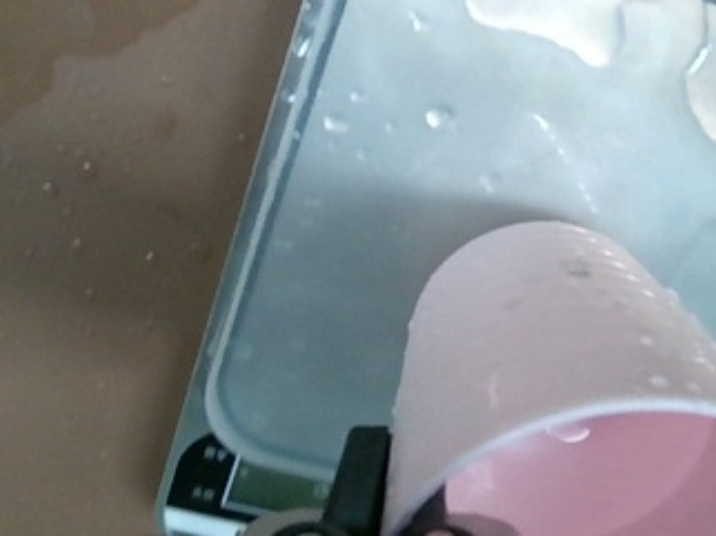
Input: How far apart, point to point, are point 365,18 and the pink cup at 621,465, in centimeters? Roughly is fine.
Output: 11 cm
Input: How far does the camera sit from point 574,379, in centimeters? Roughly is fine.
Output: 13 cm
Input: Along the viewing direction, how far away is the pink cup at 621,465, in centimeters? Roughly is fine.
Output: 19 cm
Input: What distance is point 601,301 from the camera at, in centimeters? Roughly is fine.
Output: 15 cm
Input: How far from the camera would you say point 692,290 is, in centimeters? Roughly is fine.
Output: 20 cm
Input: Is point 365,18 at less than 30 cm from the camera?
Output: Yep
